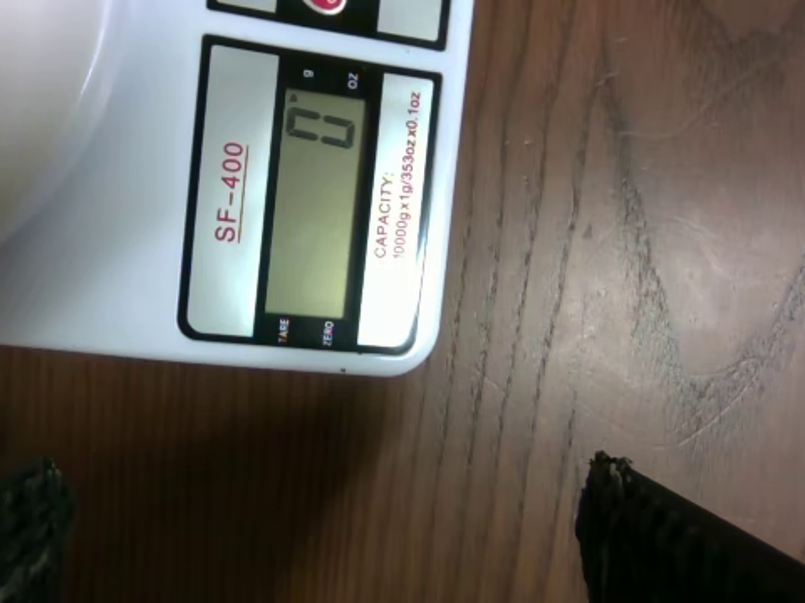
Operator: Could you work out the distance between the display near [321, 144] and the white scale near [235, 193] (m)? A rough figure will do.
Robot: 0.02 m
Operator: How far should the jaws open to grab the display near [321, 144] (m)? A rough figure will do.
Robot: 0.02 m
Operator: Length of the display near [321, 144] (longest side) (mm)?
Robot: 52 mm
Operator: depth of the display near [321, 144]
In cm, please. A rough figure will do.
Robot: 13 cm
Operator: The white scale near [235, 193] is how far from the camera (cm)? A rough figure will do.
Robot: 12 cm
